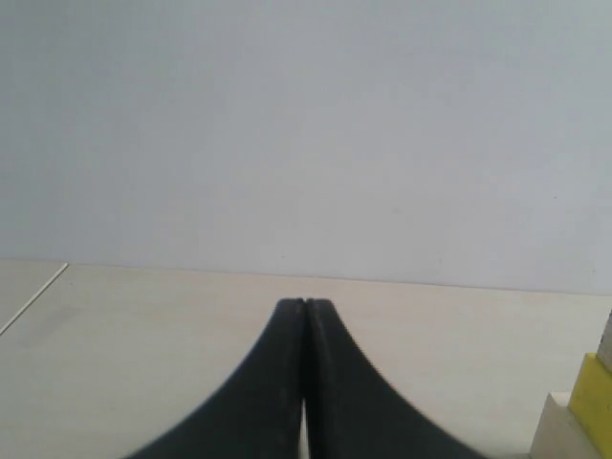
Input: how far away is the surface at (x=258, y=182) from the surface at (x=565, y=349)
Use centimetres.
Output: 48.4 cm.
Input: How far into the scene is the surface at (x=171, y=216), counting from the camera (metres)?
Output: 0.743 m.
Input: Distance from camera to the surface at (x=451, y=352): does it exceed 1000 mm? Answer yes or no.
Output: No.
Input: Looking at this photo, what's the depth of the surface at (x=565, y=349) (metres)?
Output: 0.635 m.
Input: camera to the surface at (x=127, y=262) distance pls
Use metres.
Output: 0.777 m.
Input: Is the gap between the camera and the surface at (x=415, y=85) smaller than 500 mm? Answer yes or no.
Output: No.
